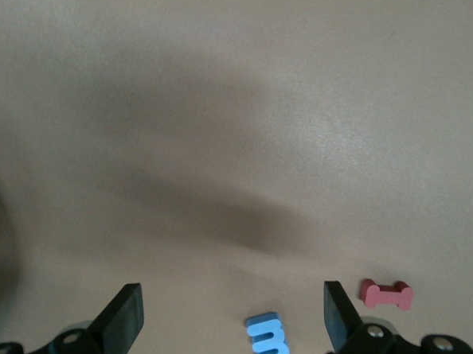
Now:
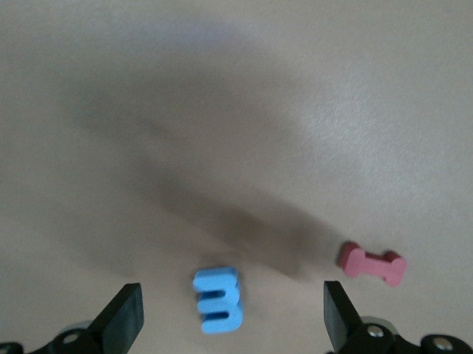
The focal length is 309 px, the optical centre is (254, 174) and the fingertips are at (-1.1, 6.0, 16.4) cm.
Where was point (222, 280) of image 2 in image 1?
[269, 324]
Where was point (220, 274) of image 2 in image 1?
[267, 320]
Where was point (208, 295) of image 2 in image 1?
[260, 337]
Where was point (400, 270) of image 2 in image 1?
[409, 296]
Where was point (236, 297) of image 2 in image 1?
[282, 337]
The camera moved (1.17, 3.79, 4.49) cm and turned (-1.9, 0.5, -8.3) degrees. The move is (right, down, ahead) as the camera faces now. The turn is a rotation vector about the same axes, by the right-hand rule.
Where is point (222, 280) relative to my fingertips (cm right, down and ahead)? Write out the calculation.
Same point in image 1: (269, 324)
Lens distortion: small
Corrected for the turn = (269, 324) rotated by (1.9, -0.5, 8.3) degrees = (245, 312)
Disparity in y = 312 - 280 = 32 px
Pixels from centre = 312 - 174 = 138 px
Depth = (focal length * move down - pixels from centre * move ahead) / disparity = (309 * 3.79 - 138 * 4.49) / 32 = (1171.11 - 619.62) / 32 = 551.49 / 32 = 17.2 cm
Right of the camera = (x - centre x) * depth / focal length = (222 - 254) * 17.2 / 309 = -1.8 cm
Down from the camera = (y - centre y) * depth / focal length = (280 - 174) * 17.2 / 309 = 5.9 cm
From the fingertips = (right, down, depth) - fingertips = (-1.8, 5.9, 17.2) - (-1.1, 6.0, 16.4) = (-0.7, -0.1, 0.8) cm
Between the fingers? maybe
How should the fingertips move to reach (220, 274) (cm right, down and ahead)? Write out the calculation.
Same point in image 1: (267, 320)
Lens distortion: small
Corrected for the turn = (267, 320) rotated by (1.9, -0.5, 8.3) degrees = (244, 308)
Disparity in y = 308 - 274 = 34 px
Pixels from centre = 308 - 174 = 134 px
Depth = (focal length * move down - pixels from centre * move ahead) / disparity = (309 * 3.79 - 134 * 4.49) / 34 = (1171.11 - 601.66) / 34 = 569.45 / 34 = 16.7 cm
Right of the camera = (x - centre x) * depth / focal length = (220 - 254) * 16.7 / 309 = -1.8 cm
Down from the camera = (y - centre y) * depth / focal length = (274 - 174) * 16.7 / 309 = 5.4 cm
From the fingertips = (right, down, depth) - fingertips = (-1.8, 5.4, 16.7) - (-1.1, 6.0, 16.4) = (-0.7, -0.6, 0.3) cm
Between the fingers? yes
